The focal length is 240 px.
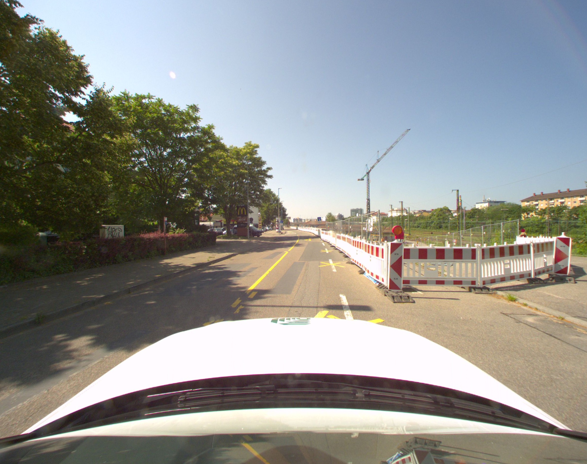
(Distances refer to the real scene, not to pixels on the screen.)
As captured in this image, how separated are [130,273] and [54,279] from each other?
1.84 m

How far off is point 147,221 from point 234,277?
16342mm

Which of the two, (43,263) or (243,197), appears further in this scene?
(243,197)

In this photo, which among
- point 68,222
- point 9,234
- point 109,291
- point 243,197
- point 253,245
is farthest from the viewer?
point 243,197

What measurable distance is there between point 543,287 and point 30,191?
15.0 metres

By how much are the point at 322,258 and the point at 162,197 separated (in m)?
13.9

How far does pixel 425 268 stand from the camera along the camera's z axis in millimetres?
8945

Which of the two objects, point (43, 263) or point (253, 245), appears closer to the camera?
point (43, 263)

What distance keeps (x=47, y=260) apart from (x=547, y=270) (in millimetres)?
14641

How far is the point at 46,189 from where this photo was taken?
25.0ft

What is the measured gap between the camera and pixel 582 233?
52.8ft

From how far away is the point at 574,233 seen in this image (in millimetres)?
16339

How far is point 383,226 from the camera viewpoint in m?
75.3

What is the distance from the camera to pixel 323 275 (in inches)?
297

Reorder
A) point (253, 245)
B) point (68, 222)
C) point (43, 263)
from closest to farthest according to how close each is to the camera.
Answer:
point (43, 263), point (68, 222), point (253, 245)

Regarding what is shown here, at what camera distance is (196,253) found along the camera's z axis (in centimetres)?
1435

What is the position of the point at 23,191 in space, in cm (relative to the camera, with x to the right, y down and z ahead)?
(-891, -132, 777)

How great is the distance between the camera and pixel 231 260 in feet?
39.9

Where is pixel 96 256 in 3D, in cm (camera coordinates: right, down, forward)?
(-722, 87, 872)

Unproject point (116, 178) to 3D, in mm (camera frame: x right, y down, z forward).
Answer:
(-7285, -2151, 9730)

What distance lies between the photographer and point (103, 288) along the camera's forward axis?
6.07 metres

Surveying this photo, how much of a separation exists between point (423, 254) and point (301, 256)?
7.13 m
